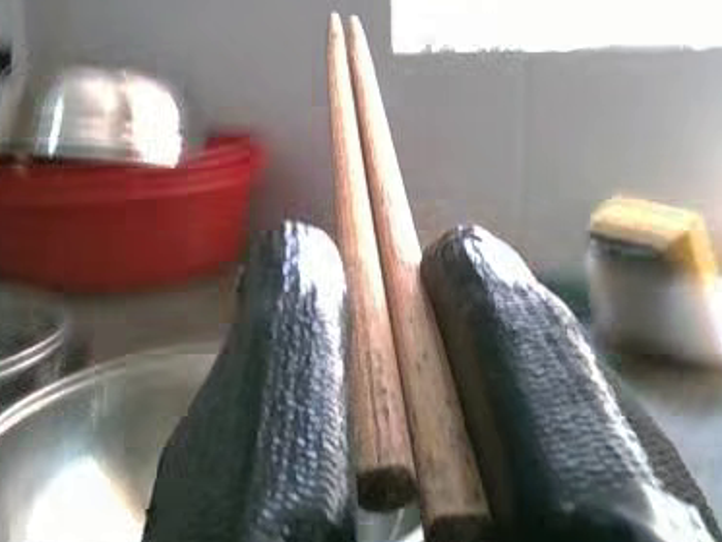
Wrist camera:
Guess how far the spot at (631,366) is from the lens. 0.503 m
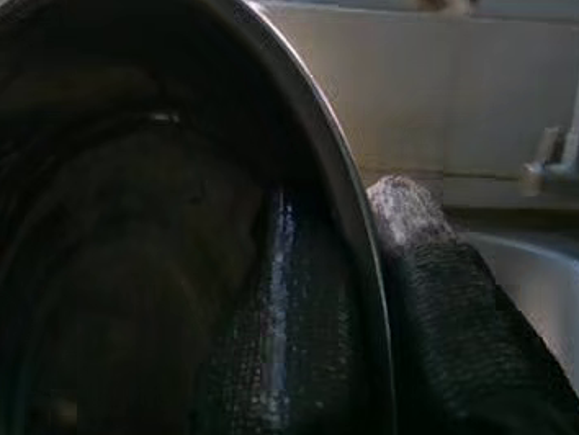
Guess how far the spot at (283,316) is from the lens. 0.066 m
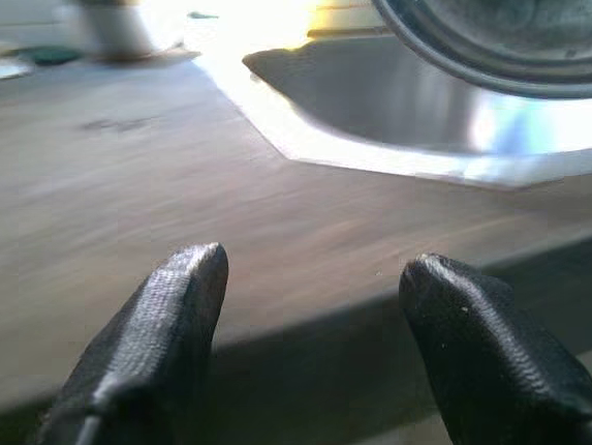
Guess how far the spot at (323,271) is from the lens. 0.125 m
